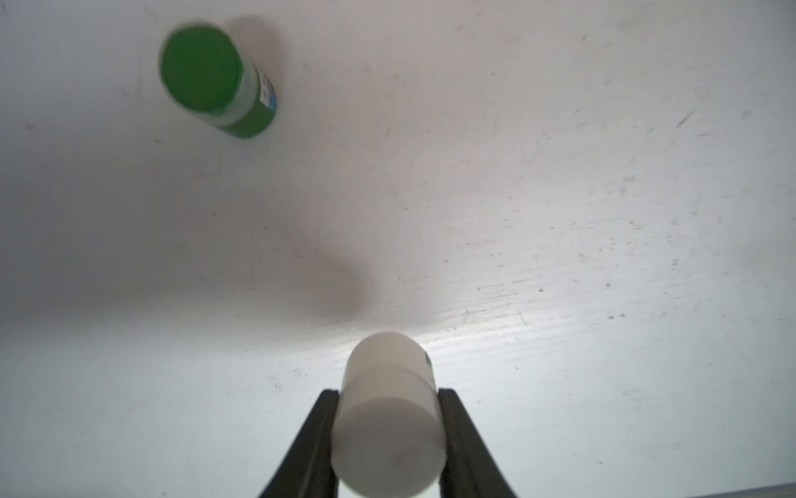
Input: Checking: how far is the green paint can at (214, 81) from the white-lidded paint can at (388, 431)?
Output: They're about 126 mm apart.
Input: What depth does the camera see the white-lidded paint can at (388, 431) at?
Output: It's roughly 71 mm from the lens.
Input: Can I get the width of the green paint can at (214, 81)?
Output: 30 mm or so.
